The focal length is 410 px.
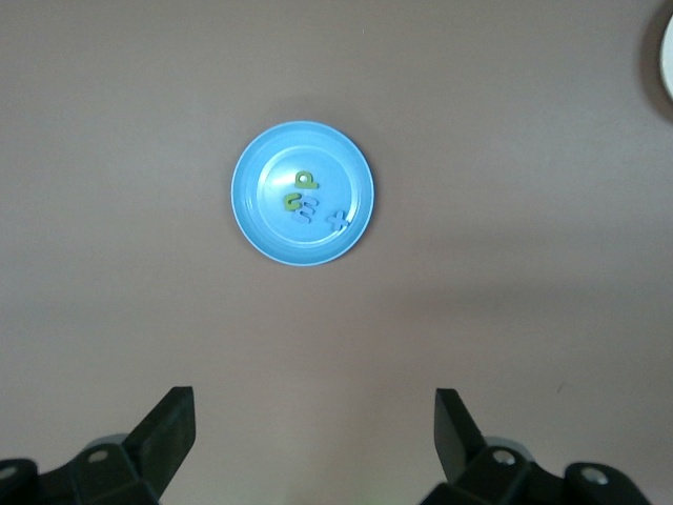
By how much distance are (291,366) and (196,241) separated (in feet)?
0.789

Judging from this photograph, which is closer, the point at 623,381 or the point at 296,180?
the point at 296,180

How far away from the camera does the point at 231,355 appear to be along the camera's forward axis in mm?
635

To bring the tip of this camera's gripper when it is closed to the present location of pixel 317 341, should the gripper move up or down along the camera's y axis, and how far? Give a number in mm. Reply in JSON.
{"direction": "down", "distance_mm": 67}

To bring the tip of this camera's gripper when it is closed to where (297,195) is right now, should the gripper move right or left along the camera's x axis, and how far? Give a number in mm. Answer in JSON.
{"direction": "left", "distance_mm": 51}

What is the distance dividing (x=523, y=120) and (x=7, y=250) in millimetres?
787

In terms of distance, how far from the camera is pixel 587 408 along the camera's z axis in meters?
0.628

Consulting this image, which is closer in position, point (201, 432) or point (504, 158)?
point (504, 158)

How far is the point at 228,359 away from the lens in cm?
63.6

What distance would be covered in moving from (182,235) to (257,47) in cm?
28.8

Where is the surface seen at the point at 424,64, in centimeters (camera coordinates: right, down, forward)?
(11.6, -26.4, 55.7)

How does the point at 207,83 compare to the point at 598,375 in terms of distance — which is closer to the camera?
the point at 207,83

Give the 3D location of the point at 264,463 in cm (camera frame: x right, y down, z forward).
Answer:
(-12.3, 33.7, 66.3)

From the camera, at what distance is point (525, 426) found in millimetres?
636

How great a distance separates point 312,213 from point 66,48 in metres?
0.417

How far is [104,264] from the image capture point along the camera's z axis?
618mm

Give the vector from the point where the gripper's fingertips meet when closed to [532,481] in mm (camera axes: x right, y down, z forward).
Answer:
(58, -7, -65)

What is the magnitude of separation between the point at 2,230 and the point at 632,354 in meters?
0.974

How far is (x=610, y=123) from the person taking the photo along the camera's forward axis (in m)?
0.561

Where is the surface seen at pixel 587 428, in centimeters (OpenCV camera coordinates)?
(38.8, 26.9, 63.3)

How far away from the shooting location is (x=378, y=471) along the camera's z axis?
658 millimetres

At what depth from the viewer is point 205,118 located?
579mm

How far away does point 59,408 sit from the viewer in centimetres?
65.9

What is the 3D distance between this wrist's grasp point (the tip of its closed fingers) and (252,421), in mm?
542

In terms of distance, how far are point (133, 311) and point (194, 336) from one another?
0.333 ft
